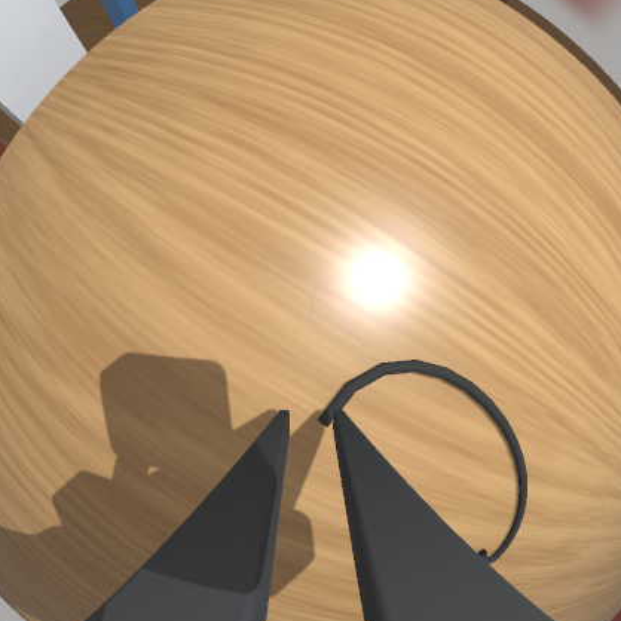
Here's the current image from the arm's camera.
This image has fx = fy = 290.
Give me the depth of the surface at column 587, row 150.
approximately 155 millimetres
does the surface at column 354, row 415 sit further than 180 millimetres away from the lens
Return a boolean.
false
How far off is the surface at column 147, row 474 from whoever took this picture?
approximately 125 millimetres
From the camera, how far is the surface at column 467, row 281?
approximately 139 millimetres
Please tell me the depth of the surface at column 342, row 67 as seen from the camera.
approximately 145 millimetres
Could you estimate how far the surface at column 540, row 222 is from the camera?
approximately 145 millimetres
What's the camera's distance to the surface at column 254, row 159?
approximately 138 millimetres
